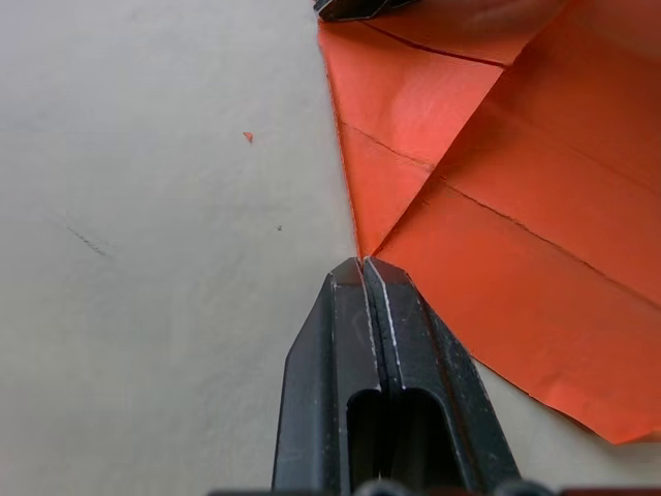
Operator: Estimate the distance that separates the surface at 77,323 and the surface at 383,312.
Robot: Looks like 0.074 meters.
Operator: farther from camera: the surface at 177,207 than the surface at 187,390?
Robot: yes
Operator: What's the distance to the surface at 166,60 from the camera position?
Robot: Estimated at 0.131 meters.
Operator: How far off is the surface at 597,276 from whoever took this picture?
Robot: Maybe 0.100 meters.
Operator: How much further away from here is the surface at 274,289 than the surface at 383,312?
Robot: My estimate is 0.031 meters.
